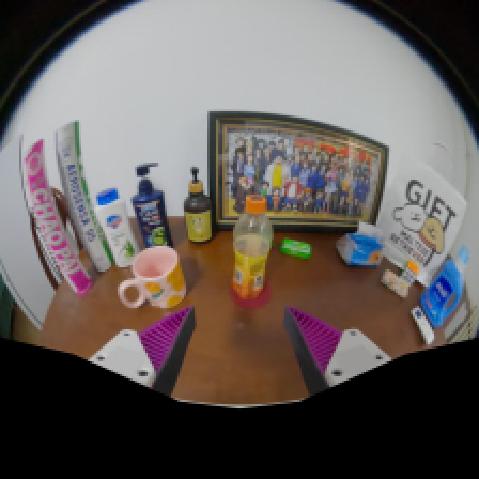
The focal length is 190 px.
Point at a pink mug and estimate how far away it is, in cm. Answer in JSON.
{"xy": [157, 279], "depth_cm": 29.1}
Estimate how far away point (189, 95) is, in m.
0.41
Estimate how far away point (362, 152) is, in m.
0.48
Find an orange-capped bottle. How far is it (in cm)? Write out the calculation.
Position in the image: (253, 251)
Edge pixels: (233, 246), (269, 247)
Size in the image = √((269 − 233)² + (247 − 246)²) = 36 px
Actual size ≈ 5.7 cm
Distance = focal length × actual size / size in the image = 190 × 5.7 / 36 = 30.1 cm
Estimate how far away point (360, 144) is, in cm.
45.9
